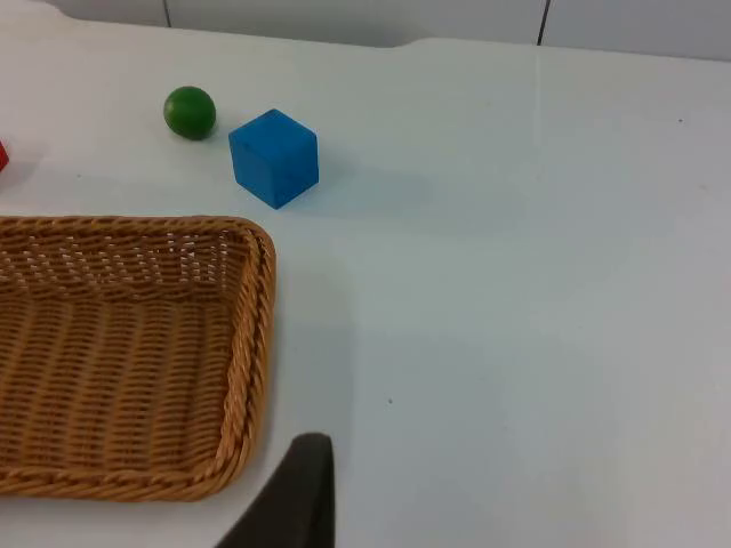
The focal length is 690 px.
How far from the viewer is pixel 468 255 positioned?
530mm

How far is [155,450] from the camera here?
402 mm

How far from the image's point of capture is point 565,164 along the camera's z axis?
1.988 ft

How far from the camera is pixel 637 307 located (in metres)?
0.495

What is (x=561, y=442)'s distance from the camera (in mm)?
421

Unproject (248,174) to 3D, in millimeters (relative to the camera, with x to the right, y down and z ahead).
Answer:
(-92, -96, 556)

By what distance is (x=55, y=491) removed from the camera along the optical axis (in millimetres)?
350

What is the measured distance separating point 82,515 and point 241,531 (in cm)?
34.6

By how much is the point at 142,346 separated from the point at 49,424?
2.81 inches

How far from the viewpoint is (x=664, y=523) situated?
0.389 metres

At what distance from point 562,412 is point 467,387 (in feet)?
0.196

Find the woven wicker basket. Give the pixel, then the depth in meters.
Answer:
[246,344], 0.398 meters

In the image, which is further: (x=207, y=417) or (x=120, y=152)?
(x=120, y=152)

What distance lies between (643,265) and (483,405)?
18.3 cm

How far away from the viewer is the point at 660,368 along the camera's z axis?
18.10 inches

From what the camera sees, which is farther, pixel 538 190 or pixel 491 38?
pixel 491 38

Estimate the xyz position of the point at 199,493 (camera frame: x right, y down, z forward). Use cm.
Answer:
(-8.3, 10.0, 35.1)

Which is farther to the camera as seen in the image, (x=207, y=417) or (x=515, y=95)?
(x=515, y=95)

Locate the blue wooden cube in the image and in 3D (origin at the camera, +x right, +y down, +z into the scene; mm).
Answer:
(275, 155), at (-67, -104, 525)
